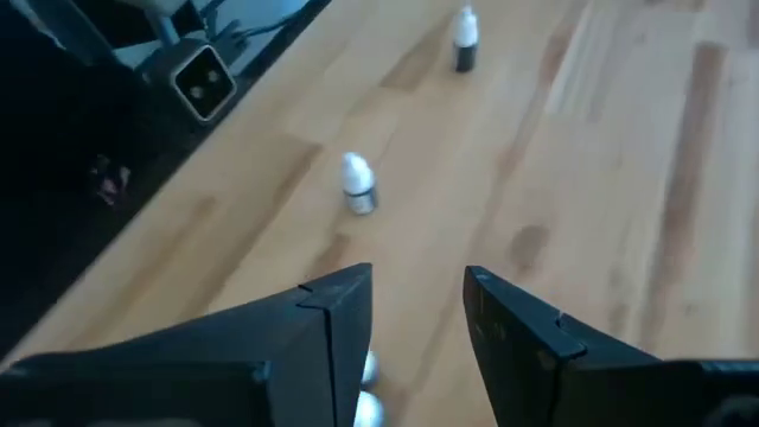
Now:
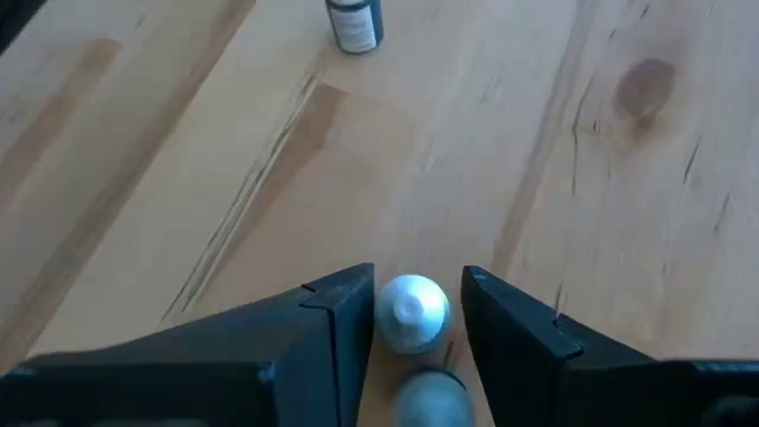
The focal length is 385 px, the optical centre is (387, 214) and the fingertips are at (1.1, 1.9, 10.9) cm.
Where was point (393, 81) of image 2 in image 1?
[380, 232]
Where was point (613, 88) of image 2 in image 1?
[508, 243]
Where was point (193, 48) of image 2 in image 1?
[261, 207]
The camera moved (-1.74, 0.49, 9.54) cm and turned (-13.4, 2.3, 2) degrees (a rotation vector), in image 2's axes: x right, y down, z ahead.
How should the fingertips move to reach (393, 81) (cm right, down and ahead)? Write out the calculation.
In image 1: (380, 232)
Lens distortion: small
Corrected for the turn = (380, 232) rotated by (13.4, -2.3, -2) degrees = (363, 142)
Shift in y = 142 - 81 = 61 px
Pixels from centre = 142 - 214 = -72 px
Depth = (focal length * move down - pixels from centre * move ahead) / shift = (385 * 0.49 - (-72) * 9.54) / 61 = (188.65 - (-686.88)) / 61 = 875.53 / 61 = 14.4 cm
Right of the camera = (x - centre x) * depth / focal length = (393 - 387) * 14.4 / 385 = 0.2 cm
Down from the camera = (y - centre y) * depth / focal length = (81 - 214) * 14.4 / 385 = -5.0 cm
Offset = (right, down, depth) - fingertips = (0.2, -5.0, 14.4) - (1.1, 1.9, 10.9) = (-0.9, -6.9, 3.5) cm
Between the fingers? no
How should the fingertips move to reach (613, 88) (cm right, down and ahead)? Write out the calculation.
In image 1: (508, 243)
Lens distortion: small
Corrected for the turn = (508, 243) rotated by (13.4, -2.3, -2) degrees = (492, 149)
Shift in x = 492 - 613 = -121 px
Pixels from centre = 492 - 387 = 105 px
Depth = (focal length * move right - pixels from centre * move ahead) / shift = (385 * (-1.74) - 105 * 9.54) / (-121) = (-669.9 - 1001.7) / (-121) = -1671.6 / (-121) = 13.8 cm
Right of the camera = (x - centre x) * depth / focal length = (613 - 387) * 13.8 / 385 = 8.1 cm
Down from the camera = (y - centre y) * depth / focal length = (88 - 214) * 13.8 / 385 = -4.5 cm
Offset = (right, down, depth) - fingertips = (8.1, -4.5, 13.8) - (1.1, 1.9, 10.9) = (7.0, -6.4, 2.9) cm
Between the fingers? no
